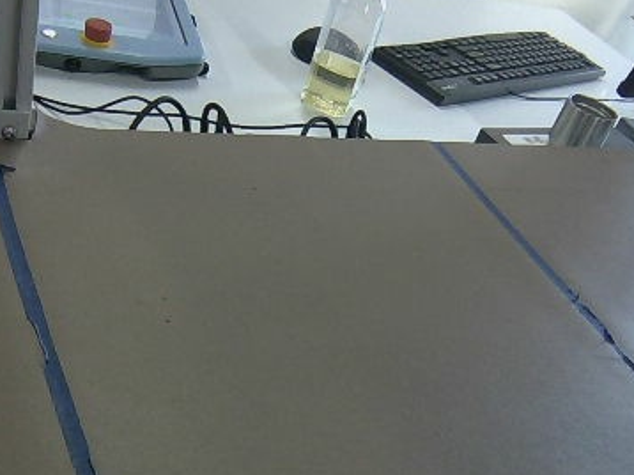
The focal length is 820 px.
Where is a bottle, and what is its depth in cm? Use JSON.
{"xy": [355, 13], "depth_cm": 90.7}
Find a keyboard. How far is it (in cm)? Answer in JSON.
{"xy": [461, 70], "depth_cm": 112.9}
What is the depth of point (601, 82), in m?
1.28
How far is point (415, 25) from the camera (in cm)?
124.6
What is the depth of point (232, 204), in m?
0.60
